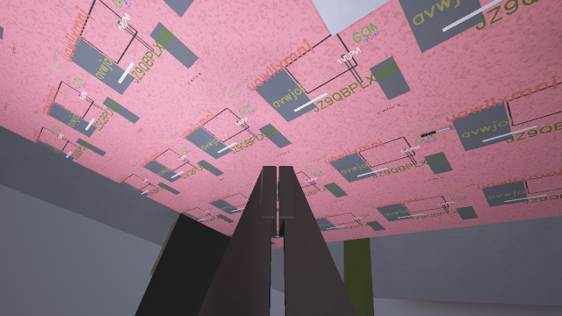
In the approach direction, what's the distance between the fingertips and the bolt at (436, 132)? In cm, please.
Roughly 15.3 cm
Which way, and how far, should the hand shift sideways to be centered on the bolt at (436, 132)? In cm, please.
Right: 19.7 cm
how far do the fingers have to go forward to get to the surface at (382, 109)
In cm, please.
Roughly 16.7 cm
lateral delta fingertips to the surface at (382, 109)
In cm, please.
Right: 12.6 cm
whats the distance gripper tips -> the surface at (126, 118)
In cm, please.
Roughly 36.9 cm
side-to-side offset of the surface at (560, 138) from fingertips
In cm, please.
Right: 33.1 cm
